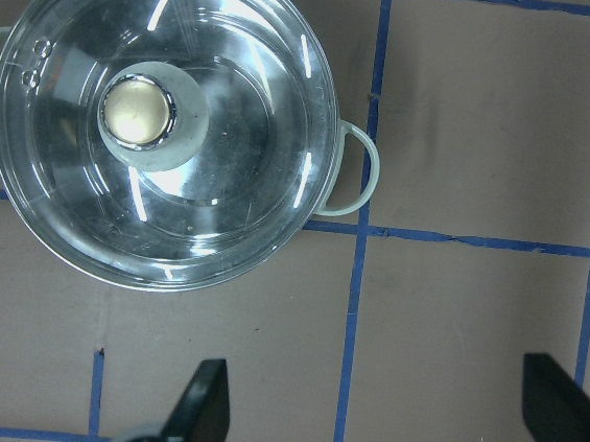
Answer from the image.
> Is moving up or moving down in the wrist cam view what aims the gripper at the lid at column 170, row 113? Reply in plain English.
Up, as the camera sees it.
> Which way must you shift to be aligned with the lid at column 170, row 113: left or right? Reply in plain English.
Pretty sure it's left.
